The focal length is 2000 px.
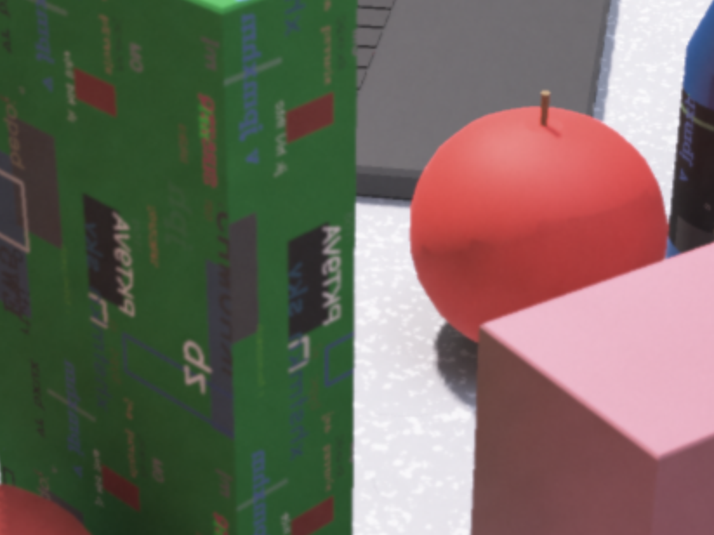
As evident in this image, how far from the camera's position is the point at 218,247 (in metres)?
0.402

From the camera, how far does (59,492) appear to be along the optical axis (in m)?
0.486

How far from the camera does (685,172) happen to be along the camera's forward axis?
0.612 meters

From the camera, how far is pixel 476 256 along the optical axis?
22.18 inches

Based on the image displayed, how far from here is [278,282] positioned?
0.415 metres

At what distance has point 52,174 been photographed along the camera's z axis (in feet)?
1.431

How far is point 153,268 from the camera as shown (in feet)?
1.383

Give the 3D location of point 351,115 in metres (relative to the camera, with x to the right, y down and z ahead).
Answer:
(-0.001, -0.031, 0.413)

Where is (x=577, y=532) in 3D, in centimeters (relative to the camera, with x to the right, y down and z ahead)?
(4.8, 5.7, 43.6)

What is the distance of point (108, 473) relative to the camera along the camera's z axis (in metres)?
0.466

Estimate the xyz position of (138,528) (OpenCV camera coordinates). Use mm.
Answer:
(-51, 61, 465)

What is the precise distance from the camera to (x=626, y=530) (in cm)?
42.0
